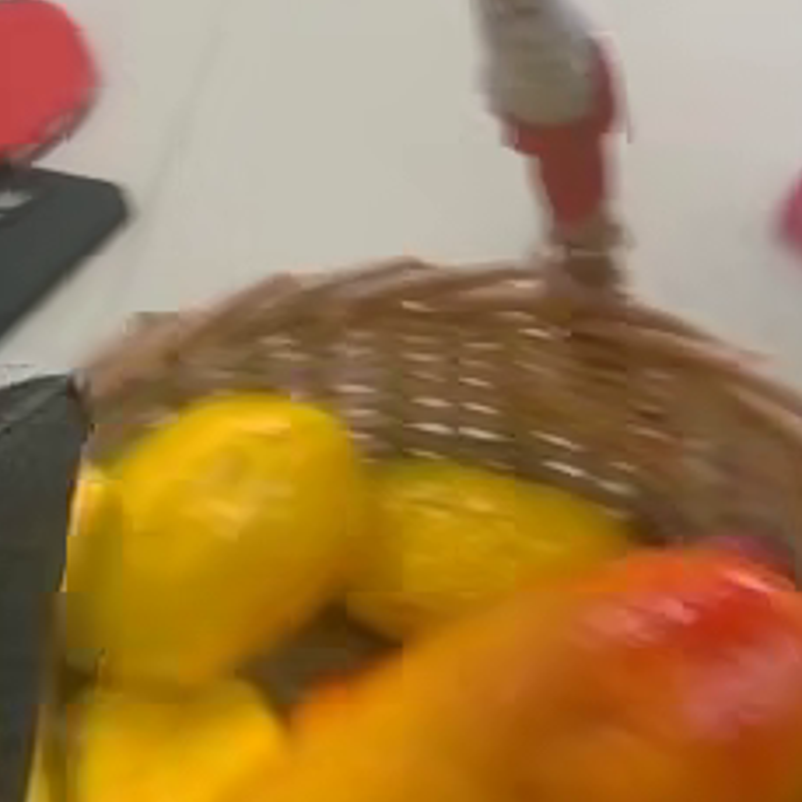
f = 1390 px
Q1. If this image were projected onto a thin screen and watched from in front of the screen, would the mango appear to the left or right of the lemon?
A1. right

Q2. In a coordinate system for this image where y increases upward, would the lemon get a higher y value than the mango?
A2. yes

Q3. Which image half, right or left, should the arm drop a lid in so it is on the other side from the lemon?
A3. right

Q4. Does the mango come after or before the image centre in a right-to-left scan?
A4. before

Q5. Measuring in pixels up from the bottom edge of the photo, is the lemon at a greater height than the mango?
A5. yes

